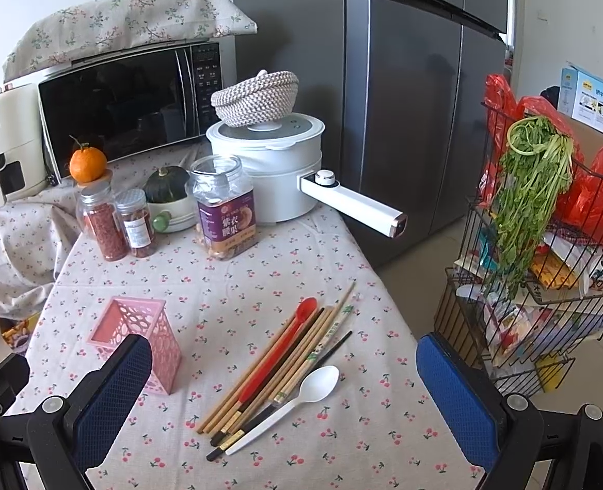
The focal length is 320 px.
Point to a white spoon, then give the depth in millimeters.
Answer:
(291, 404), 324 millimeters

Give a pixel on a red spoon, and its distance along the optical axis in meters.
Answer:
(278, 359), 0.381 meters

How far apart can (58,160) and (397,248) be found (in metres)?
0.97

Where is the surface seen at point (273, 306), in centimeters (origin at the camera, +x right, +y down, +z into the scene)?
(-4.1, 9.2, 46.3)

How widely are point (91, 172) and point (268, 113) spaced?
37.0 centimetres

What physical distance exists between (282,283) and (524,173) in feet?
1.28

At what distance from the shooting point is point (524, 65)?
1.81 m

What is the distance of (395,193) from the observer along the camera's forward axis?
81.7cm

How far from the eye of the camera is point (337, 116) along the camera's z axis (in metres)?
0.69

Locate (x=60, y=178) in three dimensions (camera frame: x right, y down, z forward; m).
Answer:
(-0.560, -0.156, 0.574)

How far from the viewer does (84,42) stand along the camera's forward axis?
43.8 centimetres

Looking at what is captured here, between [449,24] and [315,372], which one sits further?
[449,24]

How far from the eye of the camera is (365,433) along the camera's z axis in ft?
0.97

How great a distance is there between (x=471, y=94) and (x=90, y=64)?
3.506 ft

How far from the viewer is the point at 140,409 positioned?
31.0 centimetres

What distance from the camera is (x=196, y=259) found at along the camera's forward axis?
1.791ft

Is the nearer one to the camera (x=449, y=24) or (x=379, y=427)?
(x=379, y=427)

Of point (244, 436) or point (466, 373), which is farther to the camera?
point (244, 436)

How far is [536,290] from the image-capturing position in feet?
1.16
